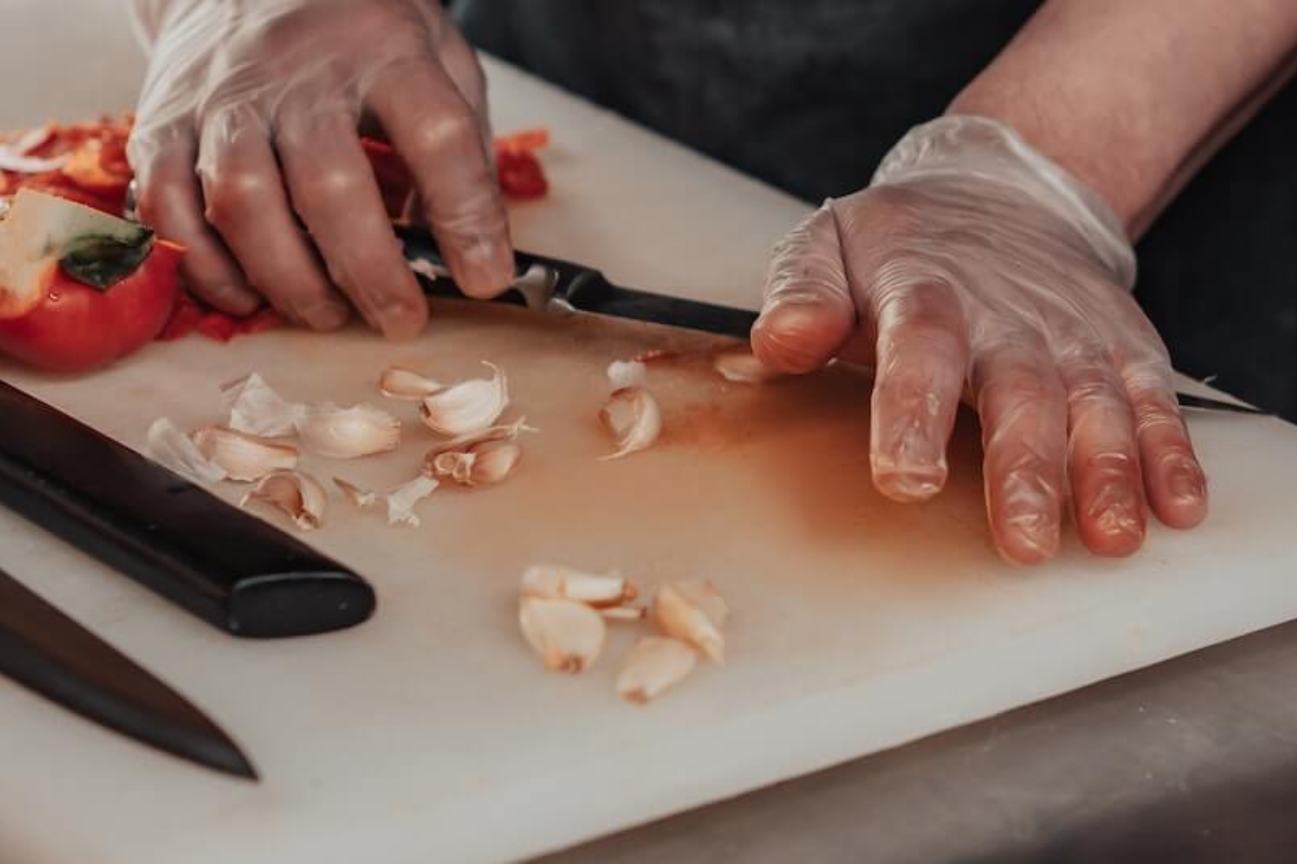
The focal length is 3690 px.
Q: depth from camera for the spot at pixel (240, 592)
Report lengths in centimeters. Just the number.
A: 83.3
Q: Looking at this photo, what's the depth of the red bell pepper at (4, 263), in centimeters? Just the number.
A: 94.6
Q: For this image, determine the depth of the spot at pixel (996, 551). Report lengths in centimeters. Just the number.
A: 88.4
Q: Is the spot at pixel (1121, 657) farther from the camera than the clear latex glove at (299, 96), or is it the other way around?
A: clear latex glove at (299, 96)
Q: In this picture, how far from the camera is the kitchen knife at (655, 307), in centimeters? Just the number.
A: 98.3
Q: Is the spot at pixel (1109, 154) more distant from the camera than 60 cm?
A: yes
